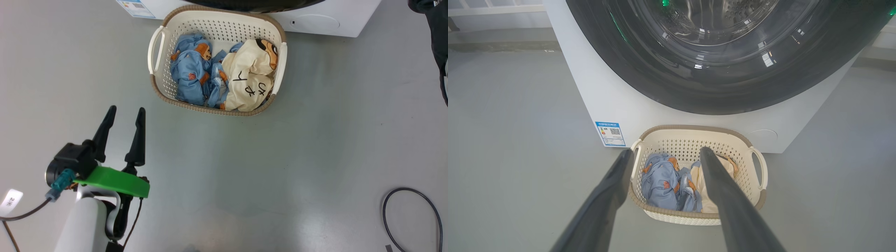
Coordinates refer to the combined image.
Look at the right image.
Query: From where the camera sits, does the spot at pixel x=810, y=57 lie nearer than the spot at pixel x=507, y=59?
a: No
b: Yes
Result: b
Query: Guess how far the washing machine door at pixel x=714, y=94 is from the lens.
a: 13.7 inches
b: 24.8 inches
Result: a
Query: How far off is the spot at pixel x=845, y=17 from whoever took this picture?
a: 14.5 inches
b: 9.4 inches
Result: b
Query: How far away does the spot at pixel x=780, y=189 sit from the point where this was shot?
a: 35.9 inches
b: 18.8 inches
c: 68.5 inches
d: 130.7 inches
Result: b
Query: Okay, the spot at pixel x=504, y=242 versus the spot at pixel x=850, y=171: which one's closer to the camera?
a: the spot at pixel x=504, y=242
b: the spot at pixel x=850, y=171
Result: a
Query: Length of the straight line joining the spot at pixel x=507, y=59 and the spot at pixel x=780, y=189?
a: 17.7 inches
b: 31.6 inches
c: 56.4 inches
d: 100.5 inches
Result: c
